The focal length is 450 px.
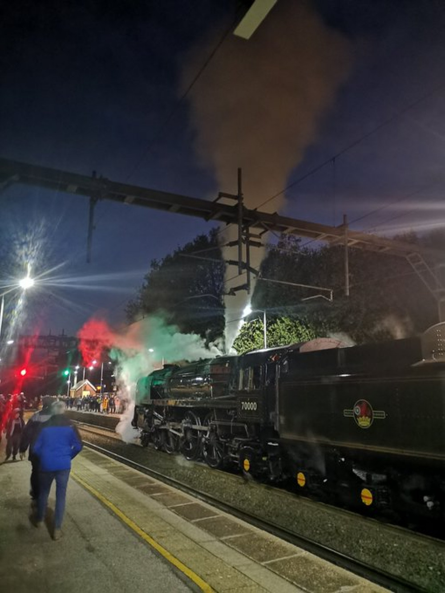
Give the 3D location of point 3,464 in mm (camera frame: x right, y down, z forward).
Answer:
(-5637, 4335, 11570)

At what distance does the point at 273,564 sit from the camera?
16.8ft

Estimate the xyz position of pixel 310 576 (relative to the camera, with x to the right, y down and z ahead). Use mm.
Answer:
(938, 2986, 4789)

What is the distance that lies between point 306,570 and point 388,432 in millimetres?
3100

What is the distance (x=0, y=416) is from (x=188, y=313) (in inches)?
840

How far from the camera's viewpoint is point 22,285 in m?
19.3

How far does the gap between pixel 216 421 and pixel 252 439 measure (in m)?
2.17

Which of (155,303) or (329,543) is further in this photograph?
(155,303)

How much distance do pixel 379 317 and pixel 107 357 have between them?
48904mm

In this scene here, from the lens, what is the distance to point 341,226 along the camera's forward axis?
443 inches

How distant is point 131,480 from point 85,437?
13047 mm

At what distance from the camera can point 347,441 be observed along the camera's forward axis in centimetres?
819

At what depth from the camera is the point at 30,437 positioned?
707 centimetres

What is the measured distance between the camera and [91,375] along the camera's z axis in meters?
78.0

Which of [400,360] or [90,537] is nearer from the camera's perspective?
[90,537]

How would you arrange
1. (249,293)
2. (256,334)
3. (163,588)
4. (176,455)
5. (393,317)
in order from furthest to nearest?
(256,334) > (393,317) > (176,455) > (249,293) > (163,588)

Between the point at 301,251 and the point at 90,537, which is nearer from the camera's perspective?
the point at 90,537

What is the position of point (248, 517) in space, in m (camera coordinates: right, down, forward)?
(0.43, 3.58, 7.27)

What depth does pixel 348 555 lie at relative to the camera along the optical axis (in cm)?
573

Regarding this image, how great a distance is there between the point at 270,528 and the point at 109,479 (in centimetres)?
485

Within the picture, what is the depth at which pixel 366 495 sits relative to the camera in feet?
25.2

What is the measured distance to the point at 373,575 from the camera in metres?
5.03

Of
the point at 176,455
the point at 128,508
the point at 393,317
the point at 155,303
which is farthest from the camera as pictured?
the point at 155,303
